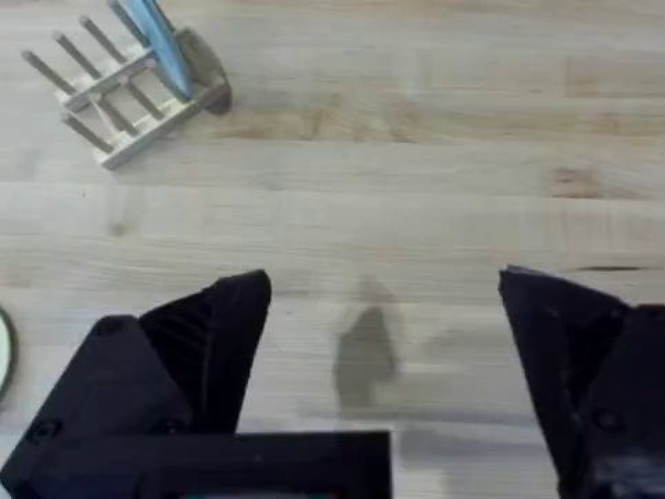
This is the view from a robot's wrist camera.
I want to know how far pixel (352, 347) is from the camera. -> 399 mm
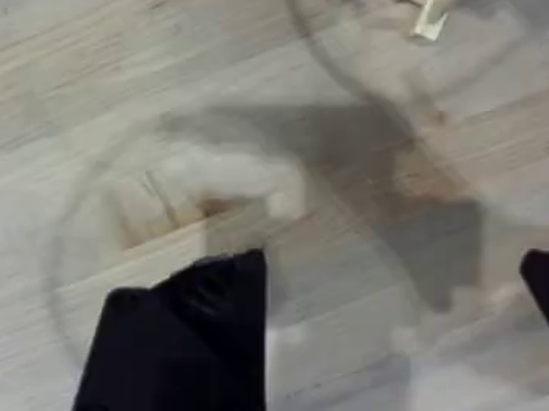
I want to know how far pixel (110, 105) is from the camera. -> 388 mm
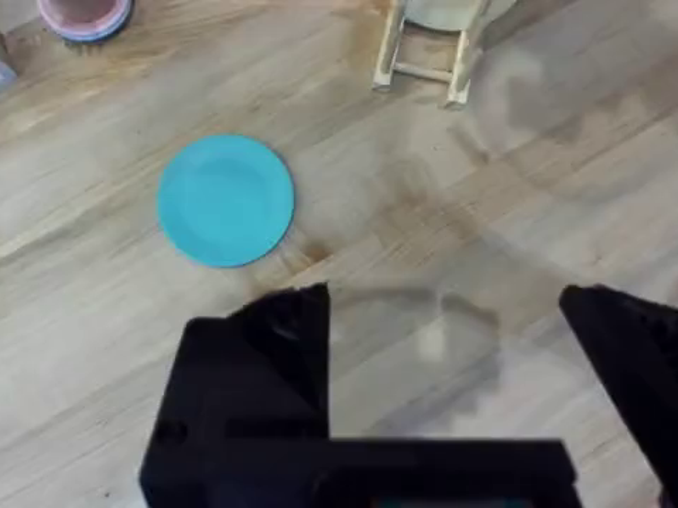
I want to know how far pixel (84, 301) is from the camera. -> 421 mm
